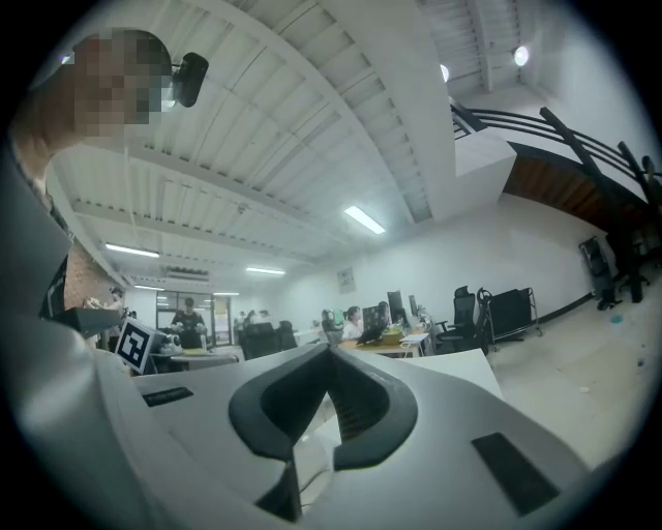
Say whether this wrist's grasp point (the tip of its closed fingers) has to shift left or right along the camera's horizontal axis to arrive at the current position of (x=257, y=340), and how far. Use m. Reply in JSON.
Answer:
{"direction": "left", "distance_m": 0.997}

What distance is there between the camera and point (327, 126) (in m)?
1.470

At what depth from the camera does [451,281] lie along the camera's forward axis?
2978 mm

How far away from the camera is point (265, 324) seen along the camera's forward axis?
2.061 metres

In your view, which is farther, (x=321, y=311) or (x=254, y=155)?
(x=321, y=311)

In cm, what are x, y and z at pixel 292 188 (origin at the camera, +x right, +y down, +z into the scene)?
(-61.0, -128.3, 239.0)

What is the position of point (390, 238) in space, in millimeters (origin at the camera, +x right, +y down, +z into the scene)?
(1646, -751, 3999)

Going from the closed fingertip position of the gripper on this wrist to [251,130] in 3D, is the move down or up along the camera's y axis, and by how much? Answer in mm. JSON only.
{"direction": "up", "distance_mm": 1618}

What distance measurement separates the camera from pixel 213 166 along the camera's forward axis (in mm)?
1628

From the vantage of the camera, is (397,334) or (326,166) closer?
(397,334)

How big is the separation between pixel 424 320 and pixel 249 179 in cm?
340.8

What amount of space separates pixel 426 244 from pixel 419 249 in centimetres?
22.1

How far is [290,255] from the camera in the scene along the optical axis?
4719 mm

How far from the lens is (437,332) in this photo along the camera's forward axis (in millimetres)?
2817

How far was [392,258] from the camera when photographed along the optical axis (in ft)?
12.678

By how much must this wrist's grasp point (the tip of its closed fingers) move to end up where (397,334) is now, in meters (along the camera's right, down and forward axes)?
(0.738, 0.676, 1.405)

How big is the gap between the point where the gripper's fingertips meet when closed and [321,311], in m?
4.791

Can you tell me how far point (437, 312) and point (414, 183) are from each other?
9.070 feet

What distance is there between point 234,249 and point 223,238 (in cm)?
55.0

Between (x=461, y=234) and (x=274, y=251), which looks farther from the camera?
(x=274, y=251)

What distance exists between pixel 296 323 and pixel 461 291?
480.4 cm

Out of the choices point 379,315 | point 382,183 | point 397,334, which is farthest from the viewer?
point 382,183

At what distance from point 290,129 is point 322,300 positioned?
4240mm

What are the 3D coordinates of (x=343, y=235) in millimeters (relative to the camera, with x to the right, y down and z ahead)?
(394, -831, 4114)

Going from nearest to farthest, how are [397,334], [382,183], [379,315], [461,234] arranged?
1. [397,334]
2. [379,315]
3. [382,183]
4. [461,234]

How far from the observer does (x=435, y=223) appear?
338.7 cm

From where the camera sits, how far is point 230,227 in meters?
3.000
